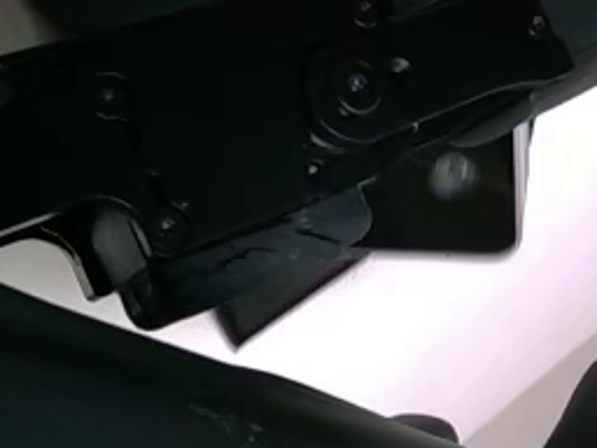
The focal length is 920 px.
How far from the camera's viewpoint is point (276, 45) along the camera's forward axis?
0.293ft

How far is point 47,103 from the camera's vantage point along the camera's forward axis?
0.08 m

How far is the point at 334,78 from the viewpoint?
90 mm

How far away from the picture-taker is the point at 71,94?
82mm

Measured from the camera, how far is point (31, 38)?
154 millimetres

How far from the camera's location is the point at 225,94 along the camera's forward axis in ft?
0.28

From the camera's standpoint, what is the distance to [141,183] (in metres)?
0.08
